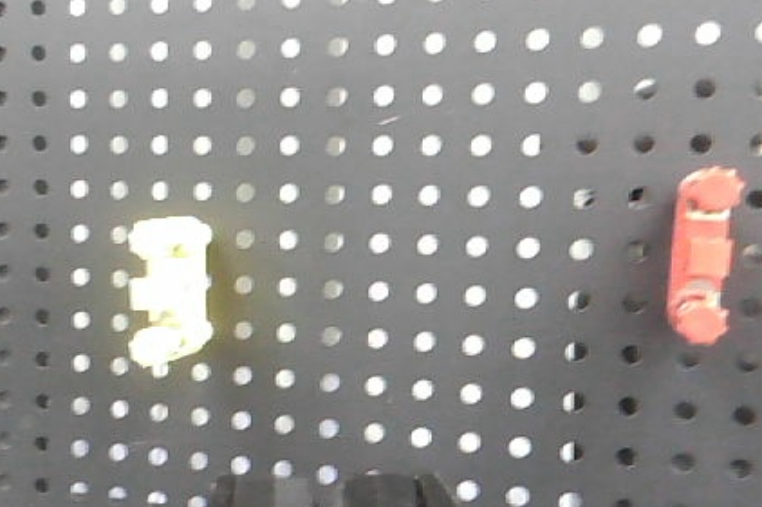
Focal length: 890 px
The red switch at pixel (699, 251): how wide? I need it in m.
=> It's about 0.018 m across.
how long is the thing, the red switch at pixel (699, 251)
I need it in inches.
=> I'd put the red switch at pixel (699, 251) at 2.0 in.
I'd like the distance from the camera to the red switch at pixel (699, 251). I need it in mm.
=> Around 253 mm.
